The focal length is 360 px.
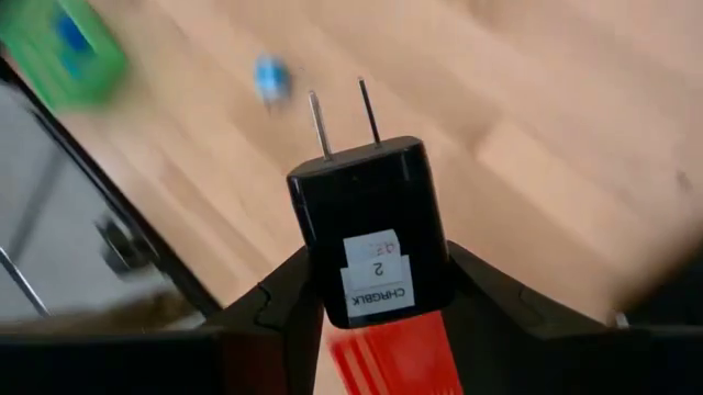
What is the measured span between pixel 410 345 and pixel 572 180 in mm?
194

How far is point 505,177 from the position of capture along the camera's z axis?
312mm

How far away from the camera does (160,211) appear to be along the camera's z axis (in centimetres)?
46.4

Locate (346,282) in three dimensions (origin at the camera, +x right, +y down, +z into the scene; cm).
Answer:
(-0.1, 1.9, 7.9)

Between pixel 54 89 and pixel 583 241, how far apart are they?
627 mm

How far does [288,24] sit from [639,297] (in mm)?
409

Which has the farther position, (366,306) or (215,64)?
(215,64)

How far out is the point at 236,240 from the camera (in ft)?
1.388

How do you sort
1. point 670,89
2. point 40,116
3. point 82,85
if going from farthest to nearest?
point 40,116 > point 82,85 > point 670,89

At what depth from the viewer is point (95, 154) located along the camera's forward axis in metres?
0.505

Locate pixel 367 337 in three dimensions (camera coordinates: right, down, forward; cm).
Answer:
(1.5, 12.5, 31.2)

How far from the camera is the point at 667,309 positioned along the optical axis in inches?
10.39

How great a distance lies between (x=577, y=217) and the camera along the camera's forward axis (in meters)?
0.295

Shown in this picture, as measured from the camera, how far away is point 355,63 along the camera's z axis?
1.165ft

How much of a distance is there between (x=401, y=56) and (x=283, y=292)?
313 millimetres

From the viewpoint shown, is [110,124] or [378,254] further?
[110,124]

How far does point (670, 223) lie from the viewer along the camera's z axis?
0.273m

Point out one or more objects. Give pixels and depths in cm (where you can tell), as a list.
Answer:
- prongs [320, 125]
- black charger block [371, 225]: 7.6 cm
